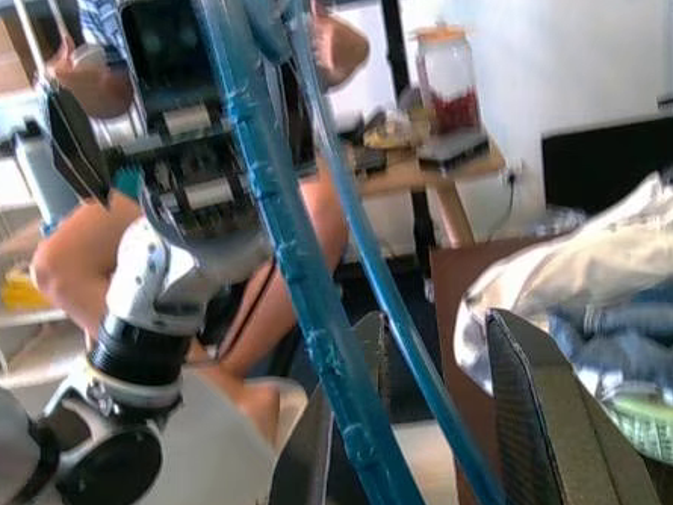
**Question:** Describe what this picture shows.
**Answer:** A robot arm is in a cluttered room with blue bars crossing the view, a seated person behind it, a table holding a jar, and a pile of fabric on the right.

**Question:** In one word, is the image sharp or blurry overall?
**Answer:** Blurry

**Question:** distance camera the bar at pixel (301, 297)
**Answer:** Approximately 7.9 centimeters.

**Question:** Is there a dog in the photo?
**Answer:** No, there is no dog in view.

